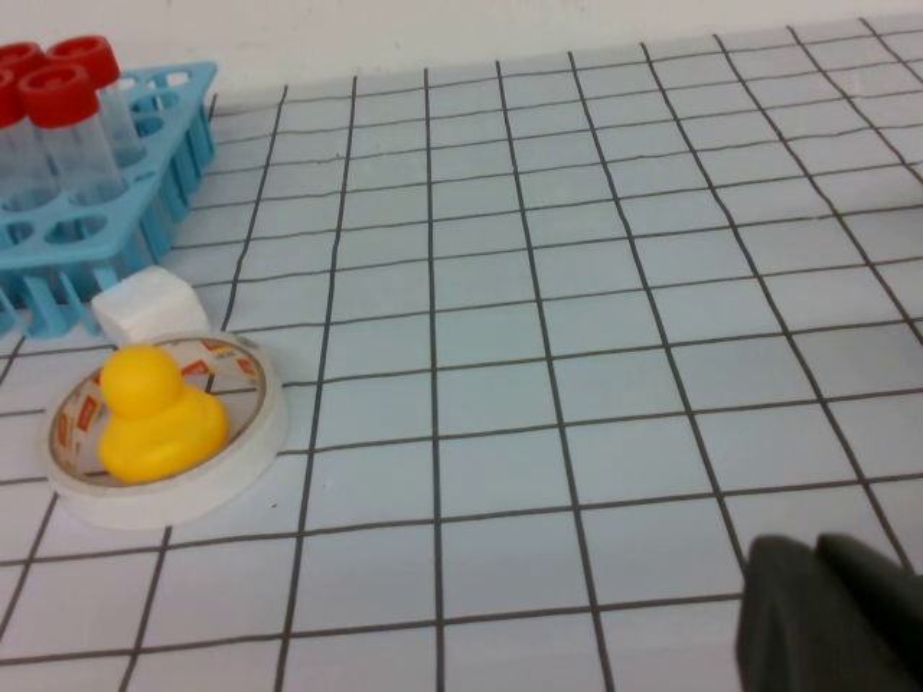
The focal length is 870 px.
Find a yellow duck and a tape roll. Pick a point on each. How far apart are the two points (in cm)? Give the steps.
Yellow duck: pixel (165, 426), depth ≈ 29.7 cm
Tape roll: pixel (219, 356), depth ≈ 33.9 cm
Difference across the image ≈ 2.5 cm
Depth difference = 33.9 - 29.7 = 4.2 cm
Straight-line distance = √(difference across the image² + depth difference²) = √(2.5² + 4.2²) = 4.9 cm
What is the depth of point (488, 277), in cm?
38.1
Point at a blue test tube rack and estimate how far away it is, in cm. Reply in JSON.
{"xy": [65, 251], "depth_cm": 33.8}
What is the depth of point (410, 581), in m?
0.268
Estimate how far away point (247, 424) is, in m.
0.304
